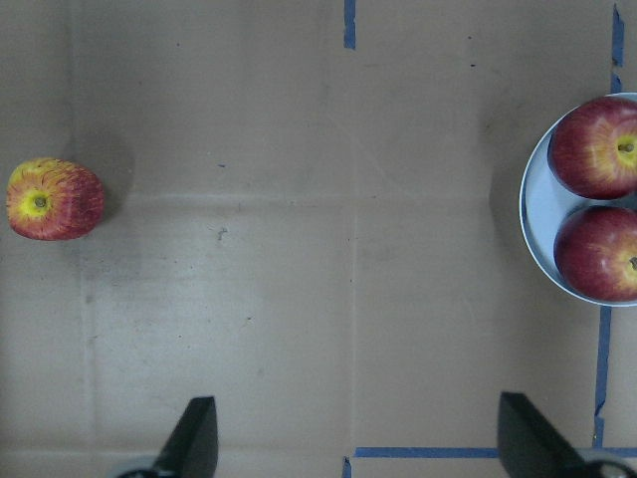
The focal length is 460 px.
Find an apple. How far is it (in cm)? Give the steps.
Location: (54, 194)
Edges: (54, 158), (54, 239)
Size in pixels = 239 - 158 = 81 px
True size ≈ 6.5 cm
Depth = focal length × true size / size in pixels = 460 × 6.5 / 81 = 36.9 cm
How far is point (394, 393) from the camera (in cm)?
42.8
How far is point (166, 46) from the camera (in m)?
0.40
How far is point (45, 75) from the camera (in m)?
0.41
